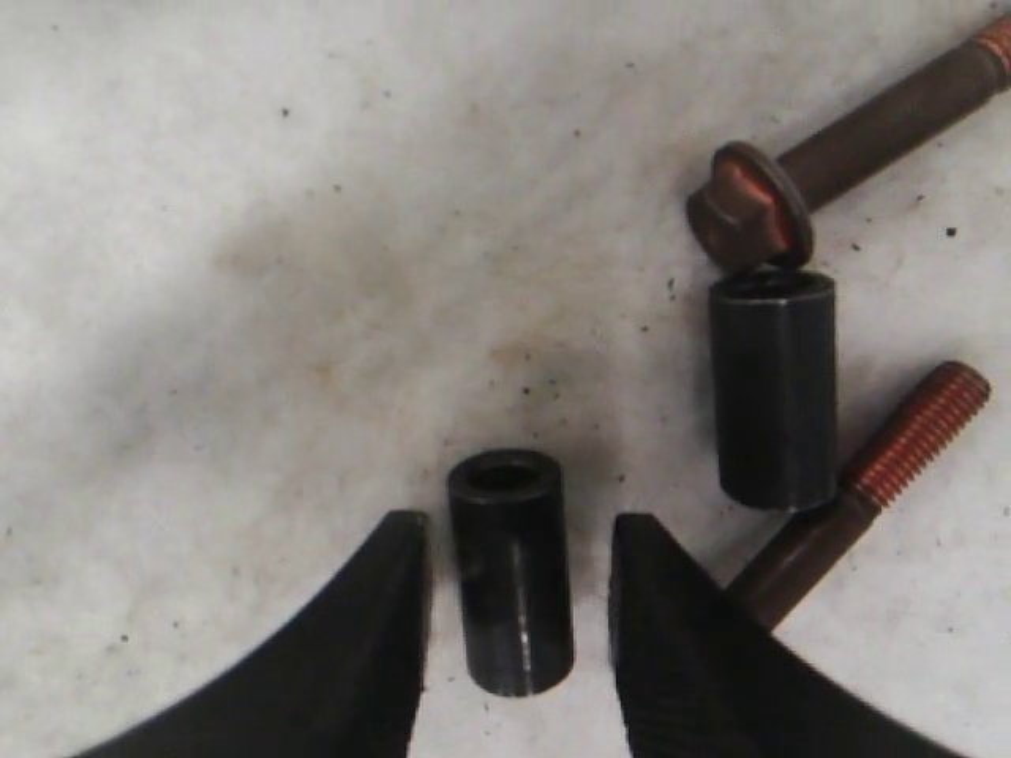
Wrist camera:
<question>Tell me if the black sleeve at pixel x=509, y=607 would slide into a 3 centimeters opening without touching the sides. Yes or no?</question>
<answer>yes</answer>
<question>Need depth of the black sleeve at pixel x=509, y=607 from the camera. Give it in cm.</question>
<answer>11.6</answer>
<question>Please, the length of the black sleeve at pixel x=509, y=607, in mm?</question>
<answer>37</answer>
